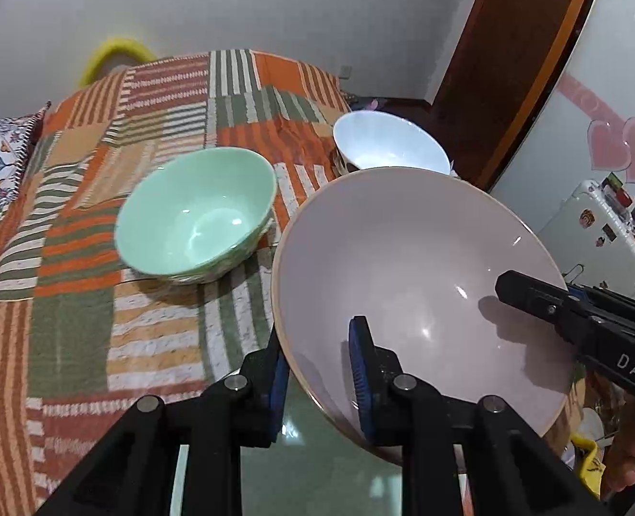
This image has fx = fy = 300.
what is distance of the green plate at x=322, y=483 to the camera Approximately 15.4 cm
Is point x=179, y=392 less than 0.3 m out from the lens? Yes
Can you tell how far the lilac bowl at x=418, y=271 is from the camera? Approximately 17.0 cm
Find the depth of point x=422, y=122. Approximately 194.5 cm
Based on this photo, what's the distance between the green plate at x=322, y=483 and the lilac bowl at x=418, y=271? Approximately 15.3 cm
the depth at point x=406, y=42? Approximately 149.1 cm
